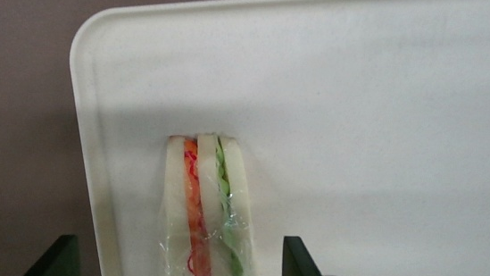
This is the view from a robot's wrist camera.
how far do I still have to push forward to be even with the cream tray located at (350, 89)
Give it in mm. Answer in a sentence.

The forward offset of the cream tray located at (350, 89) from the gripper's fingertips along the approach axis is 70 millimetres.

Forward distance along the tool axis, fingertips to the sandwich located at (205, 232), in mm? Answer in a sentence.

Along the tool axis, the sandwich located at (205, 232) sits beyond the tool tip by 34 millimetres.

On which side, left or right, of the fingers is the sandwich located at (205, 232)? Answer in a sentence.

With respect to the fingers, the sandwich located at (205, 232) is located on the right.

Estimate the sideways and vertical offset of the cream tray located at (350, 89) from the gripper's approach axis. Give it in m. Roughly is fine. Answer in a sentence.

The alignment correction needed for the cream tray located at (350, 89) in the end effector's frame is 0.10 metres to the right and 0.07 metres up.

